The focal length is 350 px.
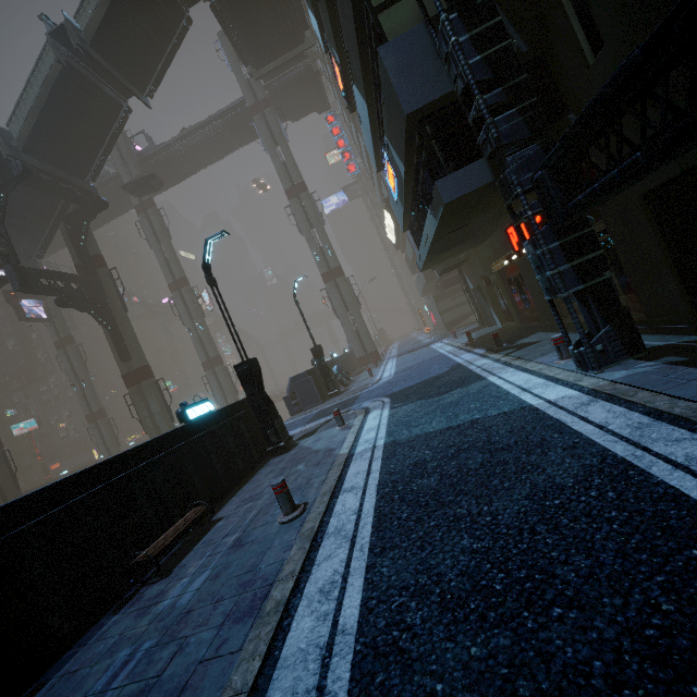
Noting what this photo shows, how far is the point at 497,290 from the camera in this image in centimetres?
1762

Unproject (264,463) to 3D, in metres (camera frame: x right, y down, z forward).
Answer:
(-2.50, 3.40, 10.32)

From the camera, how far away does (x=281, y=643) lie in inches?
119

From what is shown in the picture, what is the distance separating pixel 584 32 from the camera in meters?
6.13

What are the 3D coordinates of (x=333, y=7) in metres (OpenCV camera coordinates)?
(-0.46, -10.62, 10.84)

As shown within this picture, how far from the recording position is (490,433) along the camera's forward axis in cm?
543

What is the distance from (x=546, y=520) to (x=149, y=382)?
2809 cm

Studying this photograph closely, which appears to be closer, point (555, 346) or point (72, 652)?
point (72, 652)

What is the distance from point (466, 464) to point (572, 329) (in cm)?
762

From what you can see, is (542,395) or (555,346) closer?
(542,395)

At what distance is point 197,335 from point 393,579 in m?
37.6

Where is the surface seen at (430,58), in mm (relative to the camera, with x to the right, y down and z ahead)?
(1661, -5862, 7039)

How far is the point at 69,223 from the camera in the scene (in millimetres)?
25219

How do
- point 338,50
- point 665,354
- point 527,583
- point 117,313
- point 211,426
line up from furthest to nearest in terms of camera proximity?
point 117,313
point 338,50
point 211,426
point 665,354
point 527,583

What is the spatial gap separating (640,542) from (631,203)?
6604mm

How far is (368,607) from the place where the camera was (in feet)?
9.72

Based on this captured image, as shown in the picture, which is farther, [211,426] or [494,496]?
[211,426]

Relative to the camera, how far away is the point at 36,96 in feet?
65.5

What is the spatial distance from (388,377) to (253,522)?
41.3 ft

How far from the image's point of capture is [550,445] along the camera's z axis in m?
4.30

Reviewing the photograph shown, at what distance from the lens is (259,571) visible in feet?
14.1

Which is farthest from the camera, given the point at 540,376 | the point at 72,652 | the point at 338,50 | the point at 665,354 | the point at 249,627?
the point at 338,50

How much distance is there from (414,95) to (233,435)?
9218mm
